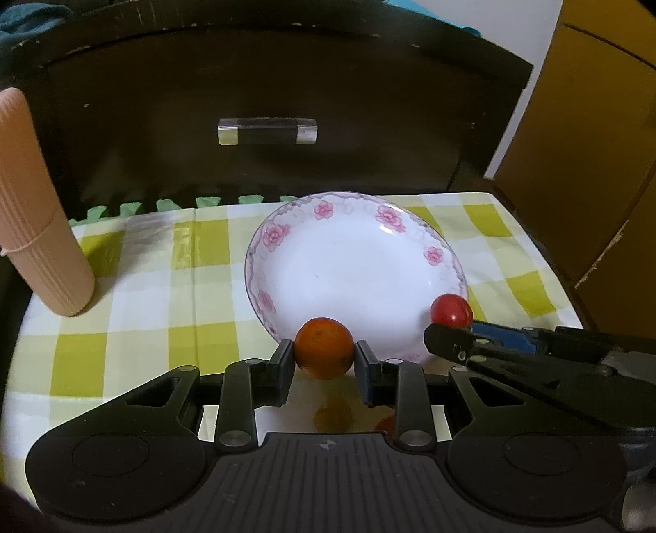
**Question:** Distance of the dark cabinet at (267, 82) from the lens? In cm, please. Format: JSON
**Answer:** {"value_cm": 22.4}

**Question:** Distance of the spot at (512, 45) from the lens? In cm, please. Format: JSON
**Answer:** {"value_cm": 51.4}

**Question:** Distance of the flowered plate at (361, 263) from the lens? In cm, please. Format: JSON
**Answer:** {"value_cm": 27.6}

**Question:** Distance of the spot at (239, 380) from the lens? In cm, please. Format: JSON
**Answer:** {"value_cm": 8.9}

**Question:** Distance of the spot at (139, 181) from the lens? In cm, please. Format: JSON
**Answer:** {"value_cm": 26.7}

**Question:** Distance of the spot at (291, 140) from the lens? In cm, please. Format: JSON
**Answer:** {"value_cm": 25.9}

